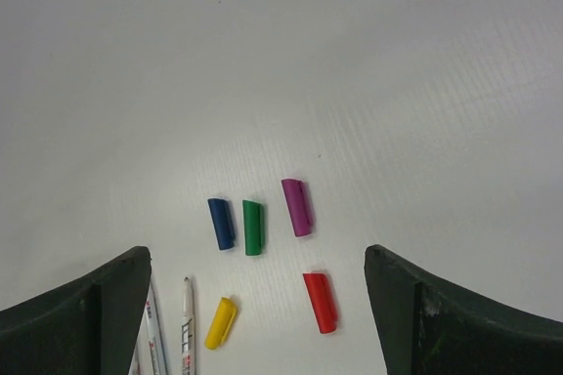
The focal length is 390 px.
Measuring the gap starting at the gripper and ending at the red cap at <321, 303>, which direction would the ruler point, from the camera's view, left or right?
right
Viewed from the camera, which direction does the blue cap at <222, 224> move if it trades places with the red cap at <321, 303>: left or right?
right
